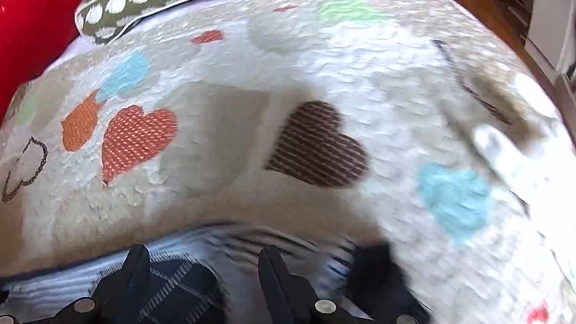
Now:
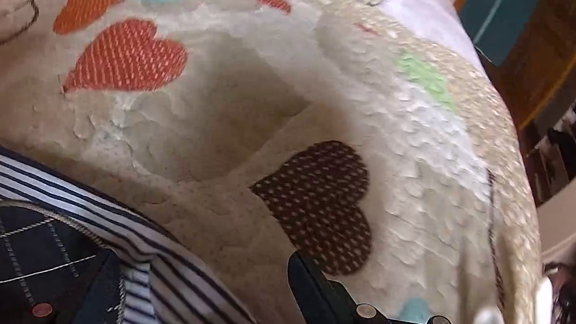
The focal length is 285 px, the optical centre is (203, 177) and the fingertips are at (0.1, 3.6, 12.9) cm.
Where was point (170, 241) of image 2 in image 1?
[233, 227]
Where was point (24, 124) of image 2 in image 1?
[91, 221]
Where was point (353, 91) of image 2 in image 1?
[298, 62]
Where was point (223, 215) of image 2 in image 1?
[257, 195]
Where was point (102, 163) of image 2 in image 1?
[162, 212]
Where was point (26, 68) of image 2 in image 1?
[65, 186]
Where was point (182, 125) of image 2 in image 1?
[200, 159]
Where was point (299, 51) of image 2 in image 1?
[247, 61]
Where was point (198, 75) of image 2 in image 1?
[190, 121]
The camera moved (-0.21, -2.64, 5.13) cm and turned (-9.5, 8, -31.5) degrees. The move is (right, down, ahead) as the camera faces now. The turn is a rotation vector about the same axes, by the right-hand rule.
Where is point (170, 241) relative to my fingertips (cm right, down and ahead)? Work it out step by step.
Match in image 1: (233, 227)
Lens distortion: small
With the camera's turn undone = (233, 227) rotated by (9.5, -8, 31.5) degrees = (177, 179)
Parallax in y = 179 - 241 = -62 px
Pixels from centre = 179 - 177 = 2 px
Depth = (focal length × move down - pixels from centre × move ahead) / parallax = (285 × (-2.64) - 2 × 5.13) / (-62) = (-752.4 - 10.26) / (-62) = -762.66 / (-62) = 12.3 cm
Right of the camera = (x - centre x) × depth / focal length = (170 - 203) × 12.3 / 285 = -1.4 cm
Down from the camera = (y - centre y) × depth / focal length = (241 - 177) × 12.3 / 285 = 2.8 cm
From the fingertips = (right, down, depth) - fingertips = (-1.4, 2.8, 12.3) - (0.1, 3.6, 12.9) = (-1.5, -0.8, -0.6) cm
Between the fingers? yes
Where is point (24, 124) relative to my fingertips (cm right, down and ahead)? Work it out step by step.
Match in image 1: (91, 221)
Lens distortion: too large to triangulate
Depth by eye ≈ 16.1 cm
Right of the camera ≈ -12.0 cm
Down from the camera ≈ -3.5 cm
From the fingertips = (right, down, depth) - fingertips = (-12.0, -3.5, 16.1) - (0.1, 3.6, 12.9) = (-12.1, -7.1, 3.2) cm
Between the fingers? no
